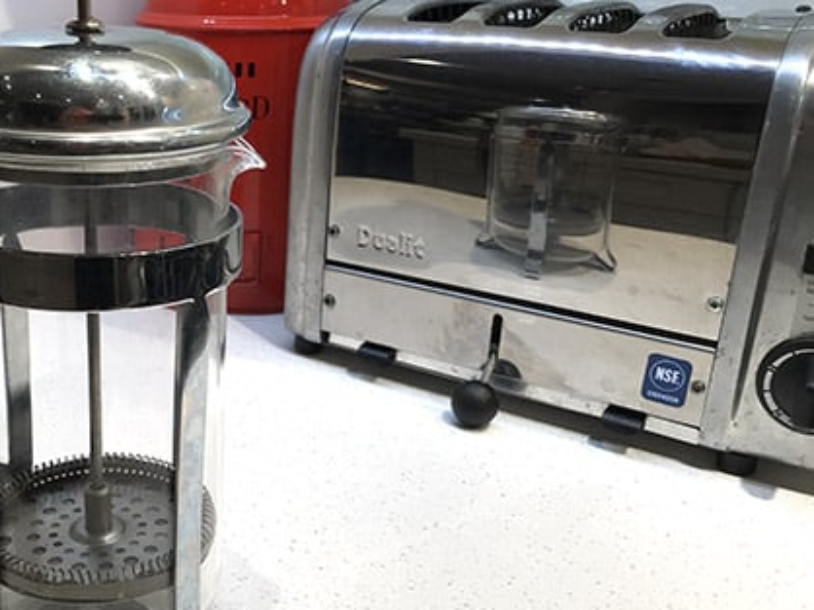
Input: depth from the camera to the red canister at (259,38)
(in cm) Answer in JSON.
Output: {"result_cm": 84.6}
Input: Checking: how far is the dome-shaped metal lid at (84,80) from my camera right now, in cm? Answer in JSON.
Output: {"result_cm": 47.6}
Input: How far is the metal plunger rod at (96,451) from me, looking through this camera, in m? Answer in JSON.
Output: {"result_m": 0.569}
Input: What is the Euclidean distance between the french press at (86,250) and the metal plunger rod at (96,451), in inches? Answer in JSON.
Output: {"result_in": 3.0}
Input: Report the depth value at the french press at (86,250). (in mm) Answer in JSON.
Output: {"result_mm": 541}
